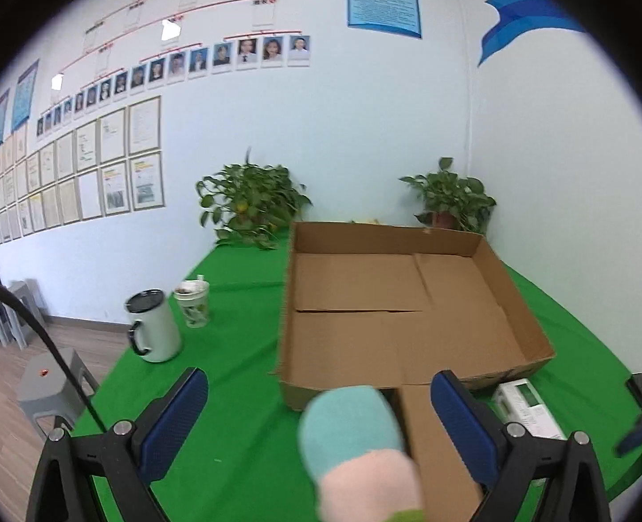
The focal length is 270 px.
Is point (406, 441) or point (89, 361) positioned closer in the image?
point (406, 441)

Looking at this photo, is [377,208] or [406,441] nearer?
[406,441]

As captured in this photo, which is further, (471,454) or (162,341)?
(162,341)

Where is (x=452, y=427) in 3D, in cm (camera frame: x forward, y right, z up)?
(7.6, 4.8, -5.9)

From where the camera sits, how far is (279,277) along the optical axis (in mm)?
733

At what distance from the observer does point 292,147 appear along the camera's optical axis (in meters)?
1.208

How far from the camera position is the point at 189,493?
193mm

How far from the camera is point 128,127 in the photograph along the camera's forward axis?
1176 mm

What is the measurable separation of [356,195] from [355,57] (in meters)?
0.700

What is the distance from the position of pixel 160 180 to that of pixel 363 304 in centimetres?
139.5

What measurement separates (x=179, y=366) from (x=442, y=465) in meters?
0.424

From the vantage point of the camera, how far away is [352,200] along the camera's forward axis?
4.191ft

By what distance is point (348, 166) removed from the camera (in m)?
1.223

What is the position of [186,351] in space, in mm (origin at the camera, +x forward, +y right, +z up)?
(438, -249, -162)

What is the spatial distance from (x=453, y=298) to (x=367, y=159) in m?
0.909

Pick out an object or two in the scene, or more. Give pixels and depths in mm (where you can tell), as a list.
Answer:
- clear cup (193, 303)
- soft plush toy (361, 463)
- shallow open cardboard box (405, 334): 403 mm
- green table cloth (236, 383): 378 mm
- grey stool (50, 383)
- black lid (145, 301): 400 mm

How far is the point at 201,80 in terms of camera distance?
109.0 cm

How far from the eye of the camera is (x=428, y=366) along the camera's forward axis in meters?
0.356
